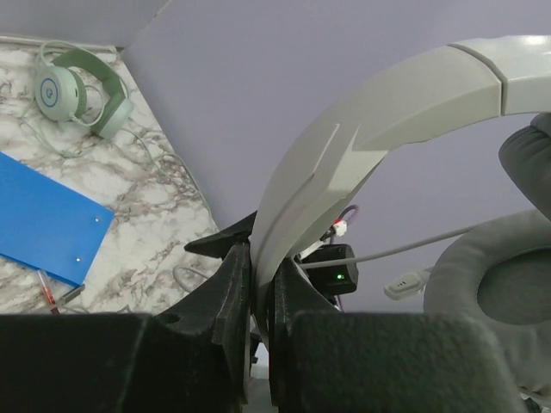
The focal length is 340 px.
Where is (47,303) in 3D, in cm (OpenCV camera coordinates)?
(-37.6, 15.1, 54.4)

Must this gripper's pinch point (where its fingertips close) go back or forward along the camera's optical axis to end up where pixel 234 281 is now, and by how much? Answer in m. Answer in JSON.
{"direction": "back", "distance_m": 0.049}

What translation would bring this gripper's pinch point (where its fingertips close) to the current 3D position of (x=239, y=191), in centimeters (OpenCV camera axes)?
(-10.0, -7.2, 78.2)

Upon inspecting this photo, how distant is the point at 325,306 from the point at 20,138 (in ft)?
2.374

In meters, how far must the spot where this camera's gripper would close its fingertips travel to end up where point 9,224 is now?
0.573

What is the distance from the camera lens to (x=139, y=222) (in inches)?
29.53

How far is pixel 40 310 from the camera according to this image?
1.750 ft

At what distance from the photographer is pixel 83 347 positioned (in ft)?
0.104

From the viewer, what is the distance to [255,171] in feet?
2.939

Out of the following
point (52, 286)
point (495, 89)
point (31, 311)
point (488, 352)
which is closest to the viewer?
point (488, 352)

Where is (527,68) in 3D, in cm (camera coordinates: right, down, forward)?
(6.0, -3.4, 8.1)

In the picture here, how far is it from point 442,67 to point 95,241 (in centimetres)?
67.3

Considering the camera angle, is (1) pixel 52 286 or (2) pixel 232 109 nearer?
(1) pixel 52 286

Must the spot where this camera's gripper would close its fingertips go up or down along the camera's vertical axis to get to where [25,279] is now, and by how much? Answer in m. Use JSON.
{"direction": "down", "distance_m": 0.091}

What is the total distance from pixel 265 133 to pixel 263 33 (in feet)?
0.747

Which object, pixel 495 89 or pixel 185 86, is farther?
pixel 185 86

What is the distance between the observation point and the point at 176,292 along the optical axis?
762 mm

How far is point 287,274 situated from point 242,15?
826 mm

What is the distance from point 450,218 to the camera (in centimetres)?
73.7

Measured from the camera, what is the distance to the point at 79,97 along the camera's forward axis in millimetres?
629

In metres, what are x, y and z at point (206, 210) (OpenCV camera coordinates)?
(-0.203, -0.001, 0.949)

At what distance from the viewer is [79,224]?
619 millimetres

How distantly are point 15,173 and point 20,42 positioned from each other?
29.8 centimetres

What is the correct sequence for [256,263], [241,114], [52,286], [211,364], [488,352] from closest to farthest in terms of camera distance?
[488,352] → [211,364] → [256,263] → [52,286] → [241,114]

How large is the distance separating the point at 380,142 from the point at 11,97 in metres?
0.765

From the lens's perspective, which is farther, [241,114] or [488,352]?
[241,114]

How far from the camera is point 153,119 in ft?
2.971
